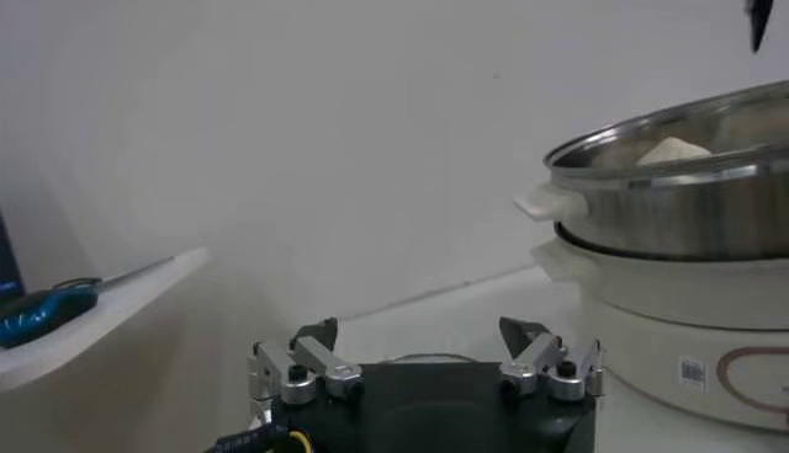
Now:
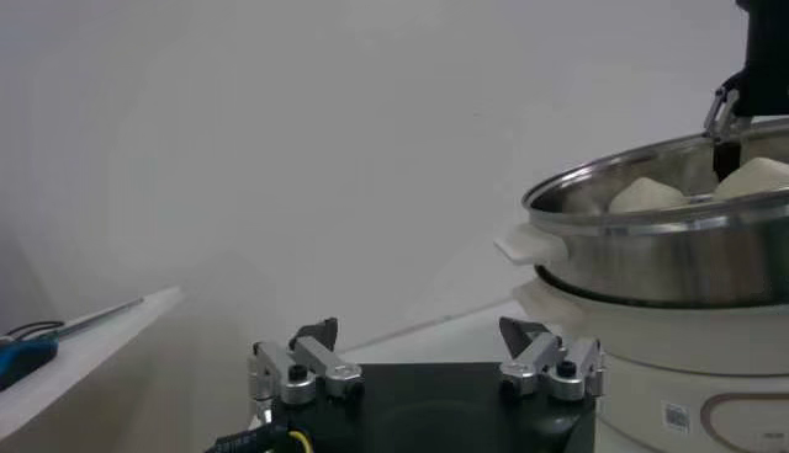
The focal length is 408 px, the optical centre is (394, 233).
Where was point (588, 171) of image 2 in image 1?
[614, 133]
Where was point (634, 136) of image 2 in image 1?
[665, 99]
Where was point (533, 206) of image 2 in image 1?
[554, 164]
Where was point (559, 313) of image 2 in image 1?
[577, 271]
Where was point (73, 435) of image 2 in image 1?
[113, 385]
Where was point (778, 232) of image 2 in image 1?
out of view
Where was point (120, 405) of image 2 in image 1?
[154, 359]
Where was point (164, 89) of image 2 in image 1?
[189, 53]
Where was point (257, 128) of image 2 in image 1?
[279, 92]
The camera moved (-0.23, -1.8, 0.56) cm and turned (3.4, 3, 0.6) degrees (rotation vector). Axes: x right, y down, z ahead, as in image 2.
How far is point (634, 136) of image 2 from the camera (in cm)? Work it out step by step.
Same point in image 1: (665, 99)
Lens distortion: small
Corrected for the turn = (665, 99) rotated by (-3.4, -3, -0.6) degrees = (630, 127)
Parallax in y = 127 - 136 = -9 px, too small to triangulate
Depth by eye ≈ 66.6 cm
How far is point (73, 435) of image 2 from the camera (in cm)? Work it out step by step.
Same point in image 1: (113, 385)
Lens distortion: small
Corrected for the turn = (113, 385) rotated by (-3.4, -3, -0.6) degrees = (74, 423)
Parallax in y = 423 - 435 = -12 px
Pixels from centre = 423 - 233 = 190 px
Depth = (focal length · move down - pixels from centre · move ahead) / parallax = (408 · (-1.8) - 190 · 0.56) / (-12) = (-734.4 - 106.4) / (-12) = -840.8 / (-12) = 70.1 cm
